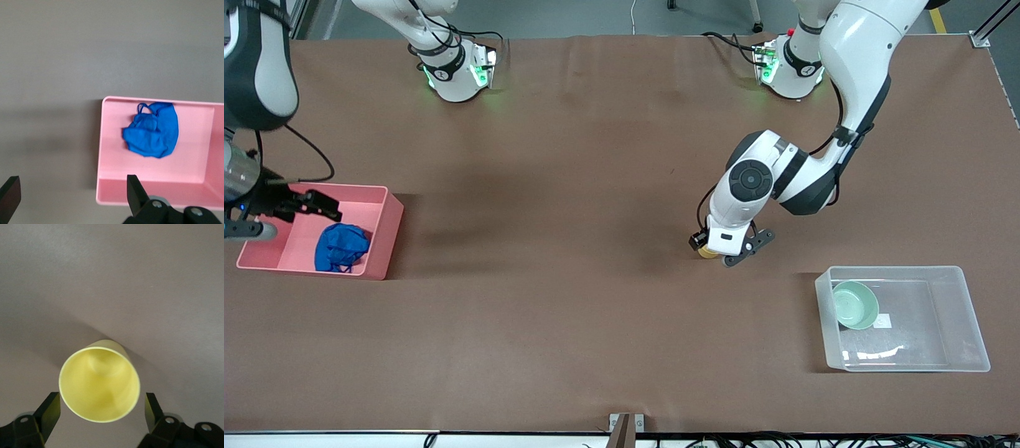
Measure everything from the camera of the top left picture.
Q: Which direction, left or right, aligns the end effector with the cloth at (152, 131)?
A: right
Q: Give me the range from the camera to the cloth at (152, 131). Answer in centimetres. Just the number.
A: 43.9
